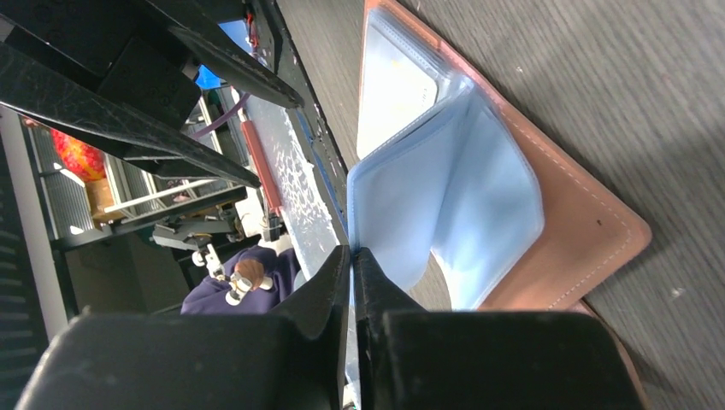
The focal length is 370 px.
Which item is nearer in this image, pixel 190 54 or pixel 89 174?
pixel 190 54

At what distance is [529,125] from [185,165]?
178 millimetres

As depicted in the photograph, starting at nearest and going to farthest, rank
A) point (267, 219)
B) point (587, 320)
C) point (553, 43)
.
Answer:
point (587, 320), point (553, 43), point (267, 219)

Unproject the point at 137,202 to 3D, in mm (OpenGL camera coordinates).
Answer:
(-2186, 67, -3634)

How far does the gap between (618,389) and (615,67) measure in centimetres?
9.1

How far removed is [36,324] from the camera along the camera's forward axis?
3303 millimetres

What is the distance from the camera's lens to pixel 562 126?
11.1 cm

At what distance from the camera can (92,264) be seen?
375.7cm

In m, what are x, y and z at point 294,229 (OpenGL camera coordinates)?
(-0.125, -0.039, -0.728)

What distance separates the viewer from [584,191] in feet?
0.357

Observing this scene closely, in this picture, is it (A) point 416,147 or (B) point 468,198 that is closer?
(A) point 416,147

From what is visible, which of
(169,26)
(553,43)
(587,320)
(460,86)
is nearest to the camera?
(587,320)

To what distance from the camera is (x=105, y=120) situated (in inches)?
6.27

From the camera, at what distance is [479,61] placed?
13.4cm

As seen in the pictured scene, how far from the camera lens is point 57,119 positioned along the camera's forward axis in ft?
0.497

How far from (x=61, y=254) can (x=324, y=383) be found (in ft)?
14.843

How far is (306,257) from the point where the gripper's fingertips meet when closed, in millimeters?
569

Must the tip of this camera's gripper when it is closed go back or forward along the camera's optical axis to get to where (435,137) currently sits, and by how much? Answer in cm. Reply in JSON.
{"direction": "back", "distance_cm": 2.2}

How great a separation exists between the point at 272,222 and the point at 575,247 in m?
0.966

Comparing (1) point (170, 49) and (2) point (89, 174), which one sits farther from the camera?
(2) point (89, 174)

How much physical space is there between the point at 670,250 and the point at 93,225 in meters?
4.413

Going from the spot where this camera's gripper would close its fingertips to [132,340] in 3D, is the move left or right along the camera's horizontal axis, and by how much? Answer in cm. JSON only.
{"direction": "left", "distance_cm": 1.7}

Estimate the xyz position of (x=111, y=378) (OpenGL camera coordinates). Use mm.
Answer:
(-20, -14, -30)

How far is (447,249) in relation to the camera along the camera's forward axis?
17.7cm

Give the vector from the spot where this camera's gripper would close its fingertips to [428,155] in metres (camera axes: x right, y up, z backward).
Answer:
(0.028, 0.037, 0.018)

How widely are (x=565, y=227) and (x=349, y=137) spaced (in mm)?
195

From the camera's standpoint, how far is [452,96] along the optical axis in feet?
0.428
